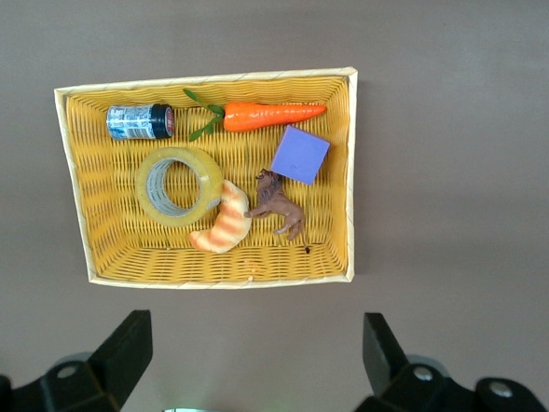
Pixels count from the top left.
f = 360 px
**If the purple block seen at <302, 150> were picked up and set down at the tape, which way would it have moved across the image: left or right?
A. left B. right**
A

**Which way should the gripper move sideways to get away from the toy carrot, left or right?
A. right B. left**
A

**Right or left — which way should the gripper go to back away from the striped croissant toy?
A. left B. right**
B

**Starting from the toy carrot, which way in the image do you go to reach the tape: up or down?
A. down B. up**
A

